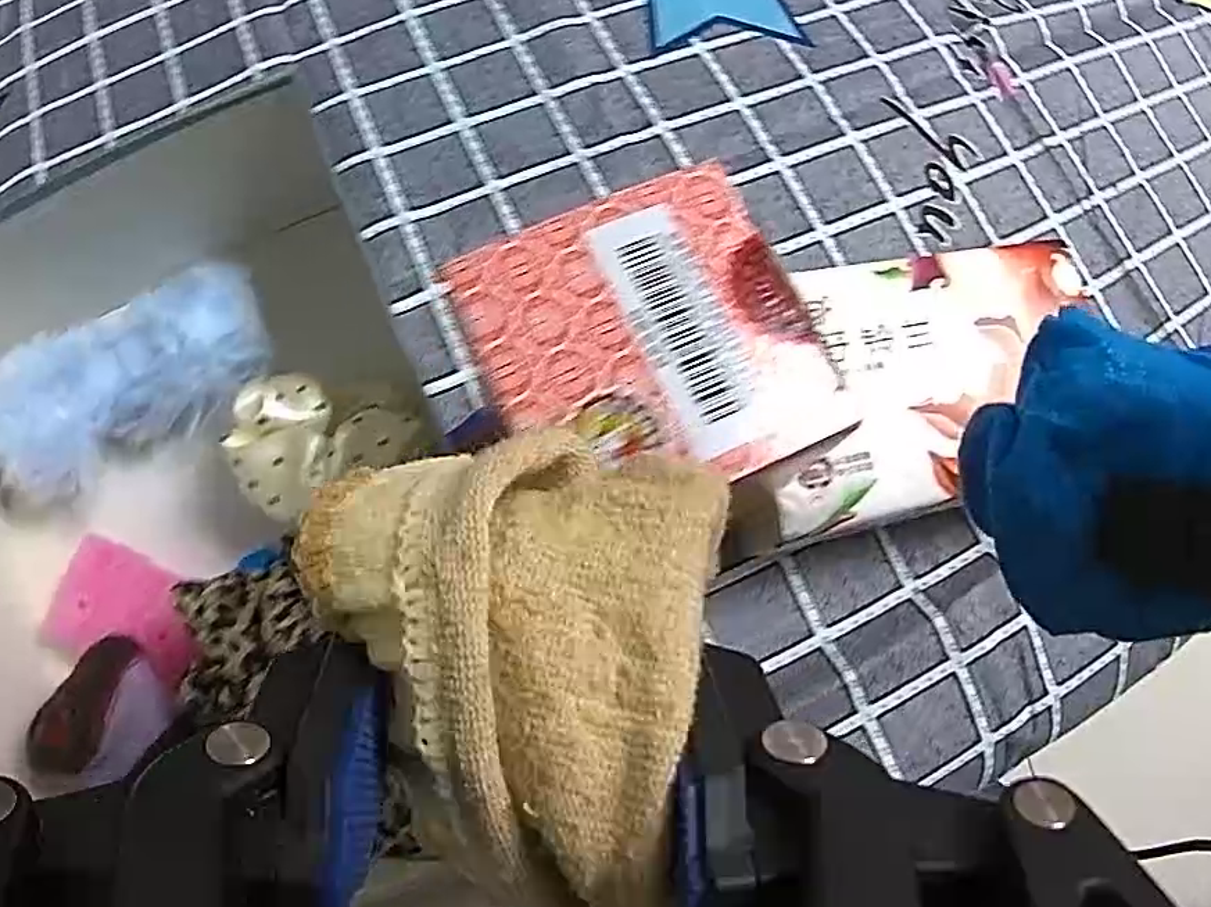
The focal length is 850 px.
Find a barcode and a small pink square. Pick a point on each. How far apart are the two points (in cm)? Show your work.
Barcode: at (674, 319), depth ≈ 19.3 cm
Small pink square: at (113, 588), depth ≈ 29.7 cm
Offset across the image ≈ 21.6 cm
Depth offset = 29.7 - 19.3 = 10.4 cm
Distance = √(offset across the image² + depth offset²) = √(21.6² + 10.4²) = 24.0 cm
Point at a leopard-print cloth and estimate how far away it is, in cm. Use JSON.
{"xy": [243, 620], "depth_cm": 24.1}
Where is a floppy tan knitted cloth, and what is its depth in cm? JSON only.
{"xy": [529, 583], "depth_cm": 8.8}
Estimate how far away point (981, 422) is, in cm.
14.0
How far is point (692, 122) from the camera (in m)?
0.38
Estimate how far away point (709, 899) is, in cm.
6.5
